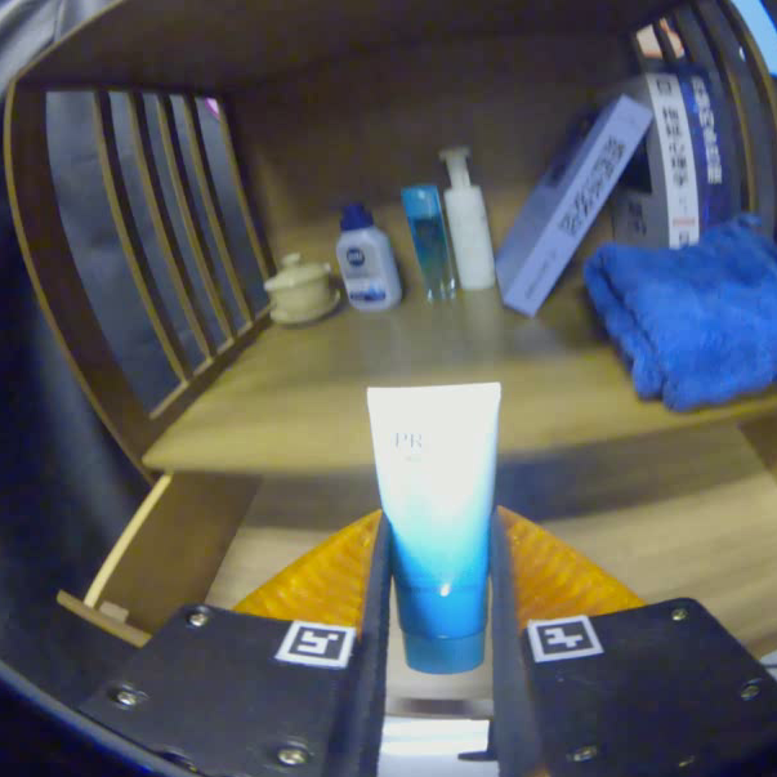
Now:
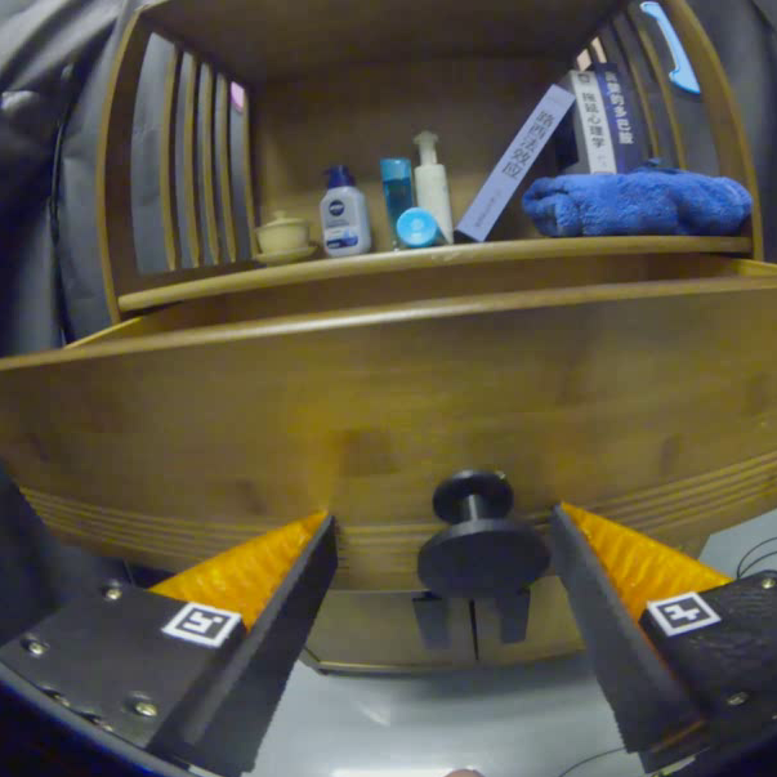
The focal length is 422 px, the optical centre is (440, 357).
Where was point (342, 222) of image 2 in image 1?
[364, 273]
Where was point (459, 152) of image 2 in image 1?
[496, 157]
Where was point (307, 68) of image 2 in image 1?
[286, 66]
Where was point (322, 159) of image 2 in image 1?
[331, 180]
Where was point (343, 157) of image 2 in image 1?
[355, 183]
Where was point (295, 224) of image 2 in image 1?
[312, 281]
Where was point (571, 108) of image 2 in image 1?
[647, 132]
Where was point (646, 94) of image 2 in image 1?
[745, 113]
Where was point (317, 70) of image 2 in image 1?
[300, 64]
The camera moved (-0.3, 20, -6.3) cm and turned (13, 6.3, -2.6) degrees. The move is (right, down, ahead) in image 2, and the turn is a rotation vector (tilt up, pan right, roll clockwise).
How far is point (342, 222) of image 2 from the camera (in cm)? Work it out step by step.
In image 1: (364, 273)
Lens distortion: too large to triangulate
Depth ≈ 52.3 cm
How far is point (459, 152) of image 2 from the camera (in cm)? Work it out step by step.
In image 1: (496, 157)
Lens distortion: too large to triangulate
Depth ≈ 57.9 cm
